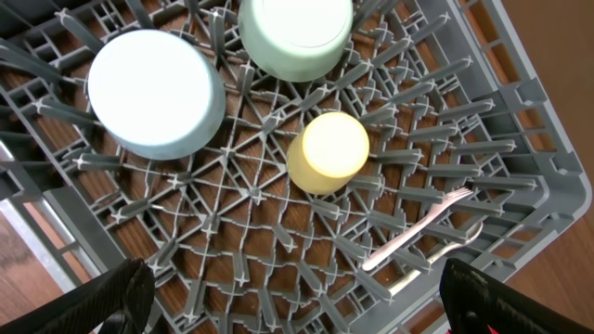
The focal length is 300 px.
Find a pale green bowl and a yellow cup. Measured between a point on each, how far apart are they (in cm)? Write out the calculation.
Pale green bowl: at (296, 33), depth ≈ 27.4 cm
Yellow cup: at (327, 152), depth ≈ 25.3 cm
Offset in the image plane ≈ 11.2 cm
Depth offset = 27.4 − 25.3 = 2.1 cm
Straight-line distance = √(offset in the image plane² + depth offset²) = √(11.2² + 2.1²) = 11.4 cm
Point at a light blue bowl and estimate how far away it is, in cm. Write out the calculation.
Position in the image: (156, 93)
Edges: (113, 136), (198, 52)
Size in the image = √((198 − 113)² + (136 − 52)²) = 120 px
True size ≈ 9.9 cm
Distance from the camera = focal length × true size / size in the image = 300 × 9.9 / 120 = 24.8 cm
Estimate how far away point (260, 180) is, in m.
0.35
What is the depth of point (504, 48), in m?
0.34
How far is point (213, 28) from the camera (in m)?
0.29
